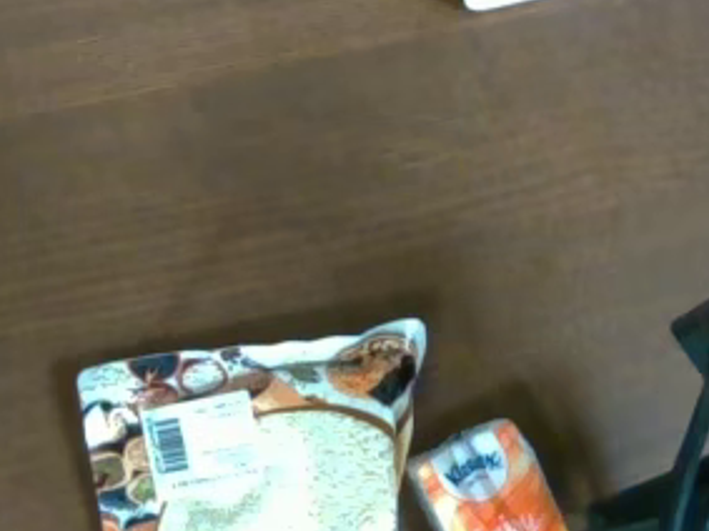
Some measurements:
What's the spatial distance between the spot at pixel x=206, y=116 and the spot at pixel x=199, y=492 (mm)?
179 millimetres
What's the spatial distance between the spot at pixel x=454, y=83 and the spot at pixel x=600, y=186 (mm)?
90 millimetres
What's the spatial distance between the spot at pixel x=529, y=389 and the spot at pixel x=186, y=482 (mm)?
168 millimetres
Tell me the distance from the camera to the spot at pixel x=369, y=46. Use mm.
423 millimetres
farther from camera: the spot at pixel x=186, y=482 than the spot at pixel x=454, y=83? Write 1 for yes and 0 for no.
0
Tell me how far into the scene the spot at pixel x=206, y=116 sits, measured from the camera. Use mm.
399 millimetres
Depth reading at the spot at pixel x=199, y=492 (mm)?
345 millimetres
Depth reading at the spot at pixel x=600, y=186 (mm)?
425 millimetres
